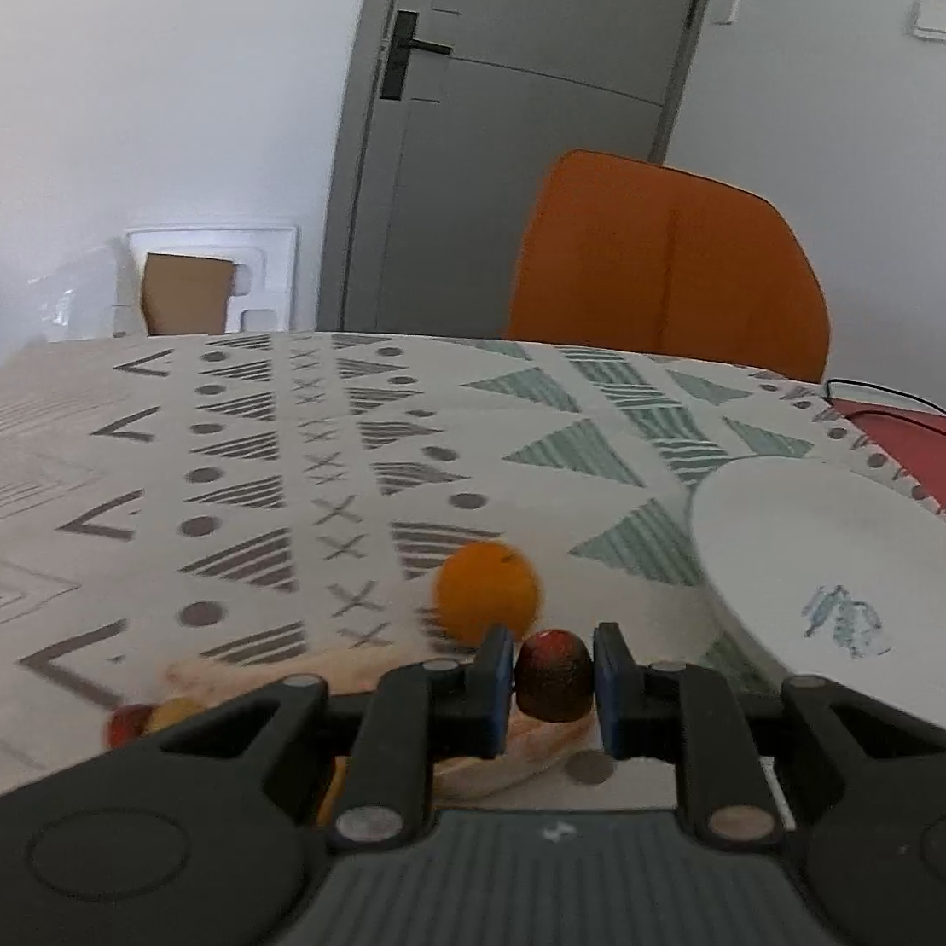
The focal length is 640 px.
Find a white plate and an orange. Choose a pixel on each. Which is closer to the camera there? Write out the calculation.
White plate: pixel (830, 574), depth ≈ 32.5 cm
Orange: pixel (484, 586), depth ≈ 23.1 cm
Compare the depths: 23.1 < 32.5
Answer: orange
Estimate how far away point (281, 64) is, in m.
1.168
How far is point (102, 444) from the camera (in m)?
0.281
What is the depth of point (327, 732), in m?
0.089
